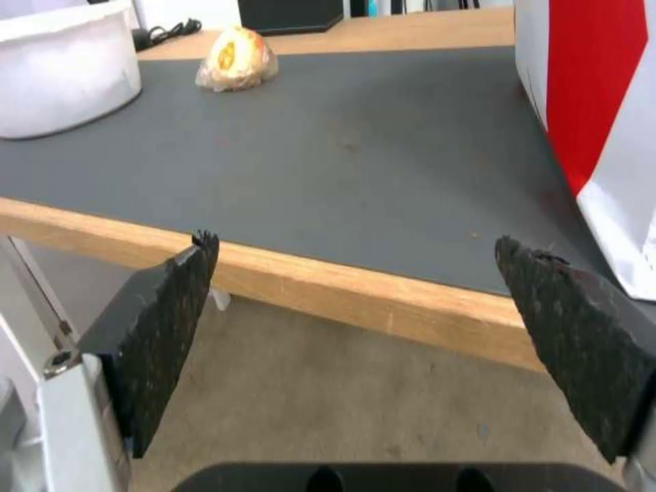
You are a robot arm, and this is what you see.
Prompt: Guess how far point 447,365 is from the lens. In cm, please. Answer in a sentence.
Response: Relative to the camera, point 447,365 sits at a depth of 106.5 centimeters.

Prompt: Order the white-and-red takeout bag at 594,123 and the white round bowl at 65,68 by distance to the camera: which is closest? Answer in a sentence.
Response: The white-and-red takeout bag at 594,123 and the white round bowl at 65,68 differ in depth, and the closer of them is the white-and-red takeout bag.

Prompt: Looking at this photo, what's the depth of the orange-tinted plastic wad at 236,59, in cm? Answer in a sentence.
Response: The orange-tinted plastic wad at 236,59 lies at roughly 45.4 centimeters from the camera.

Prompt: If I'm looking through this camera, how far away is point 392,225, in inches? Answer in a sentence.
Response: The estimated depth of point 392,225 from the camera is 9.1 inches.

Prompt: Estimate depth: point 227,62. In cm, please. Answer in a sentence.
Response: From where the picture was taken, point 227,62 is about 45.5 centimeters away.

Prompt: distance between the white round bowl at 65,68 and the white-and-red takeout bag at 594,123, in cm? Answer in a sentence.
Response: A string stretched from the white round bowl at 65,68 to the white-and-red takeout bag at 594,123 would measure 53.5 centimeters.

